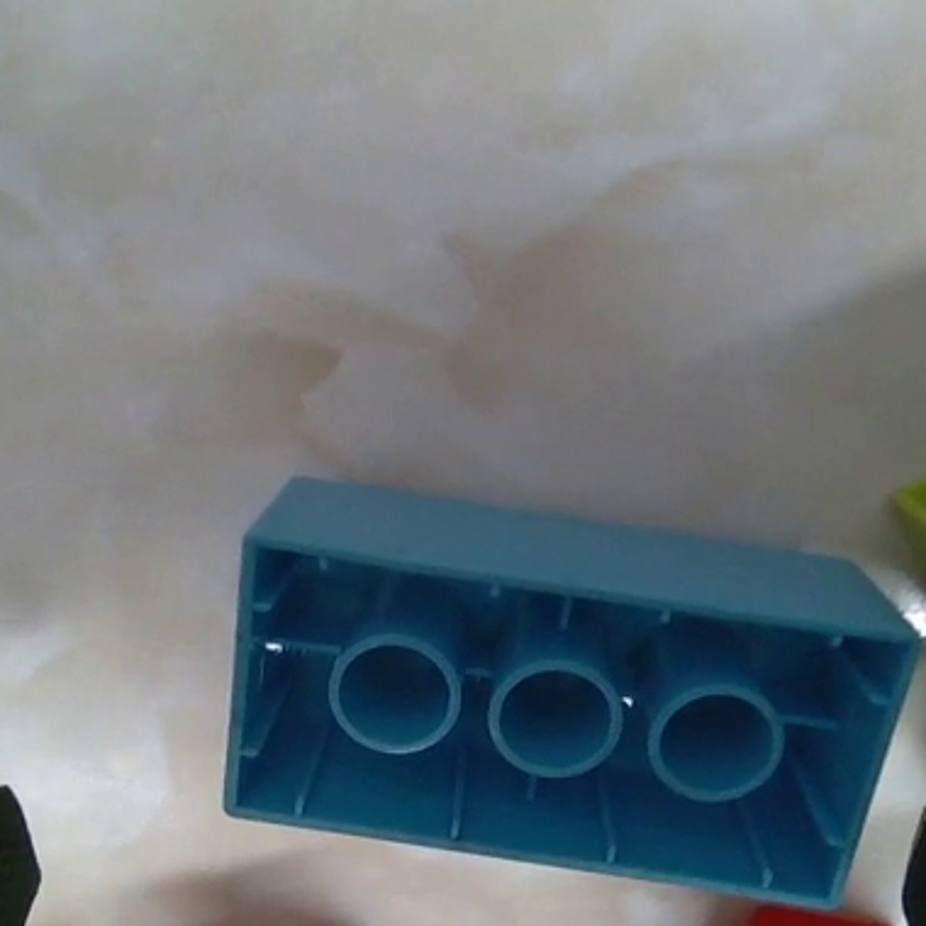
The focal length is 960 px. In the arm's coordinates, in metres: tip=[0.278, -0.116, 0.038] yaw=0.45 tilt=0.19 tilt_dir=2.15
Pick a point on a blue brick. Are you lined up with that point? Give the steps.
Blue brick: pixel (561, 715)
Spot straight below the gripper: (465, 814)
Error right in the picture ≈ 0.009 m
Error up in the picture ≈ 0.010 m
Picture right, in the arm's axes = (cos(yaw), sin(yaw)) = (cos(0.45), sin(0.45)) = (0.900, 0.435)
Picture up, in the arm's axes = (-sin(yaw), cos(yaw)) = (-0.435, 0.900)
Move = error right × picture right + error up × picture up = 0.009 × (0.900, 0.435) + 0.010 × (-0.435, 0.900) = (0.004, 0.013) m
Target = tip + move = (0.278, -0.116) + (0.004, 0.013) = (0.282, -0.103) m
Distance to move = √(0.004² + 0.013²) = 0.014 m
Lined up (within 0.02 m)? 0.014 < 0.02, so yes
